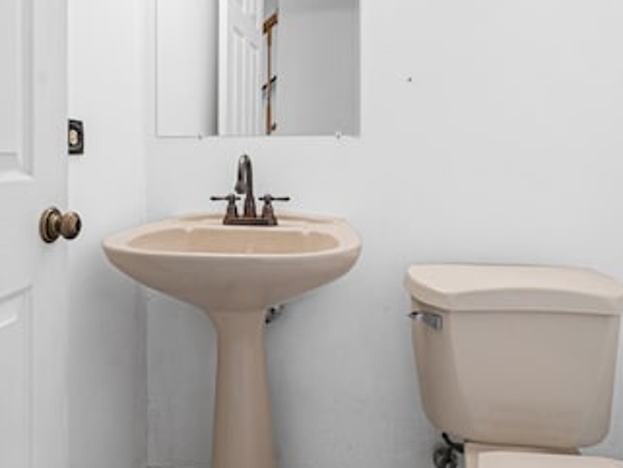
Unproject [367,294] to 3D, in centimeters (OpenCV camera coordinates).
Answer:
(16, 15, 136)

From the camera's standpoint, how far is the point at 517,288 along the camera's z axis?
3.27ft

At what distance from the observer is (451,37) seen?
120cm

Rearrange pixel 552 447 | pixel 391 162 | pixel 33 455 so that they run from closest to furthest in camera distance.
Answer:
1. pixel 33 455
2. pixel 552 447
3. pixel 391 162

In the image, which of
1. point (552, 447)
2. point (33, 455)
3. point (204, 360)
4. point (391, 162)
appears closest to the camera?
point (33, 455)

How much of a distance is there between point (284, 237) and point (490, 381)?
0.58m

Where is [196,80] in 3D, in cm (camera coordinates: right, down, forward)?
(-32, -46, 140)

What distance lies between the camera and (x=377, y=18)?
4.06 feet

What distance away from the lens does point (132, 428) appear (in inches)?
59.8

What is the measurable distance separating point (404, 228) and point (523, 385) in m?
0.47

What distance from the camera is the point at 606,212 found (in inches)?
46.0

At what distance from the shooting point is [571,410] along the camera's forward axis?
3.37ft

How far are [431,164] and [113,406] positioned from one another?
41.3 inches

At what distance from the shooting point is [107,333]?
137cm

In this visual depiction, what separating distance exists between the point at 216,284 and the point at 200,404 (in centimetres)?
66

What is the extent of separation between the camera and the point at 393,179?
4.24 ft

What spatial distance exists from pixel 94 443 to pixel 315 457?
0.57 m

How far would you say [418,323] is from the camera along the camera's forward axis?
45.0 inches

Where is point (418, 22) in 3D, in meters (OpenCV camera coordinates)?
(0.29, -0.57, 1.21)

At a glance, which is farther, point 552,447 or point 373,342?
point 373,342

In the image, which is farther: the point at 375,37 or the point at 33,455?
the point at 375,37

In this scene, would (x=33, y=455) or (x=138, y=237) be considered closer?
(x=33, y=455)

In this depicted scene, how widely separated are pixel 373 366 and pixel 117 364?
686 millimetres
